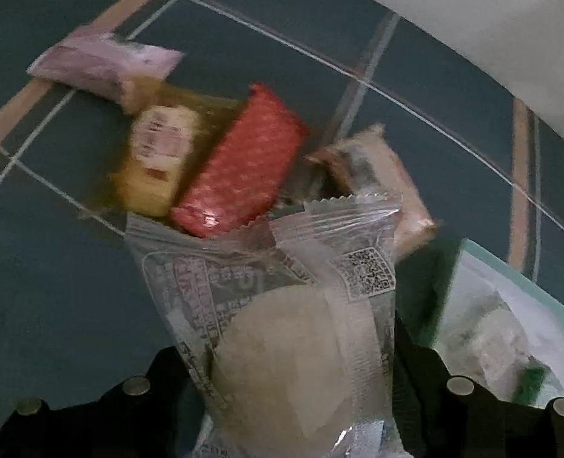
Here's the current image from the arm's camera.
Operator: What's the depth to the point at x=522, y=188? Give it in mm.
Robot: 346 millimetres.
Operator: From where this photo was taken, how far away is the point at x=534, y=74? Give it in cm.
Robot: 37.2 centimetres.
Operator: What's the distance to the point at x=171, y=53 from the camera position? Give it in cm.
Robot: 24.8 centimetres.
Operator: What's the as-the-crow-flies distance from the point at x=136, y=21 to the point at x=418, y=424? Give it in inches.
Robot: 13.8 inches.
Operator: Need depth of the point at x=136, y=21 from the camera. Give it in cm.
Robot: 28.0 centimetres.
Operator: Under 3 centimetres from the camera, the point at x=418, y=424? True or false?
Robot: False.
